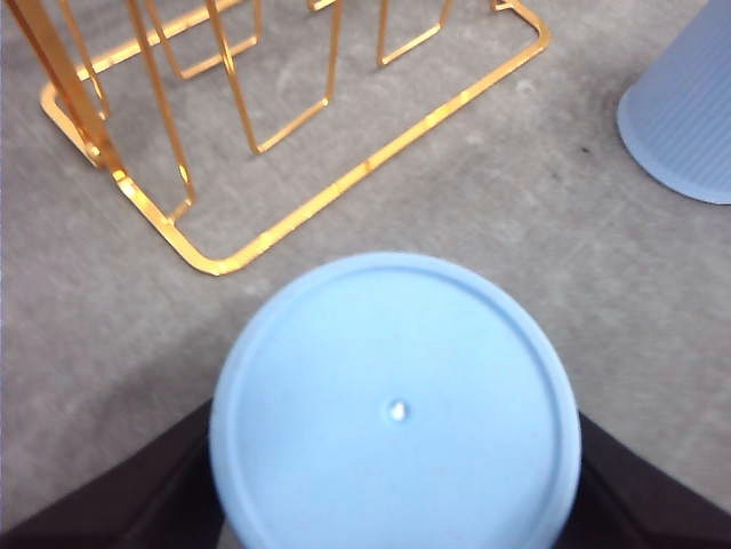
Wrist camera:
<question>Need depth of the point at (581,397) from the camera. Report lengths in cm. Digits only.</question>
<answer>19.9</answer>
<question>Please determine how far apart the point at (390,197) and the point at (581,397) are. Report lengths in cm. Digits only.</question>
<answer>11.4</answer>
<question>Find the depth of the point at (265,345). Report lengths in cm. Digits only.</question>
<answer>8.0</answer>
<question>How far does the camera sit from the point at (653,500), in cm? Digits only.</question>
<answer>7.2</answer>
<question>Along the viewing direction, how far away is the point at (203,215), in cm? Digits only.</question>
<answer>21.8</answer>
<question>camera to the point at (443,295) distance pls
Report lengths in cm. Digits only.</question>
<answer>8.6</answer>
